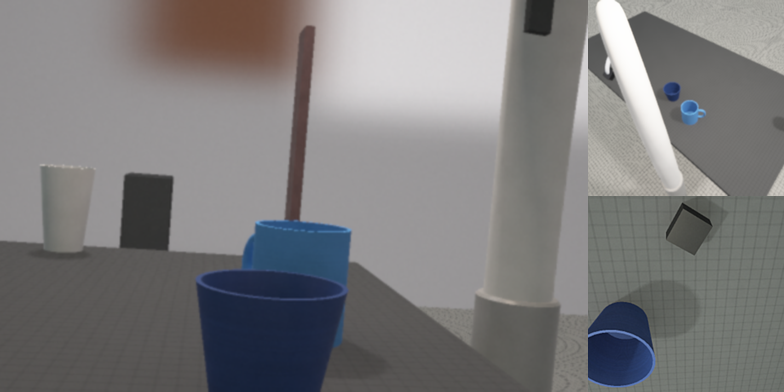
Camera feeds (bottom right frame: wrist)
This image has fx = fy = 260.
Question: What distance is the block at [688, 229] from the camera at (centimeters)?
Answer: I'd estimate 27.2 centimeters.

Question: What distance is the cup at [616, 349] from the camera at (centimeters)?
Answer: I'd estimate 35.7 centimeters.

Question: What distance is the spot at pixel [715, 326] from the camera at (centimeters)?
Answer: I'd estimate 37.4 centimeters.

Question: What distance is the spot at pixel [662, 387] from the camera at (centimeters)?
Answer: I'd estimate 43.7 centimeters.

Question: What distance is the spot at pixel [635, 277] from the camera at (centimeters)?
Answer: I'd estimate 32.8 centimeters.

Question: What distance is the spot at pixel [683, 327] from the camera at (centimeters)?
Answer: I'd estimate 37.2 centimeters.

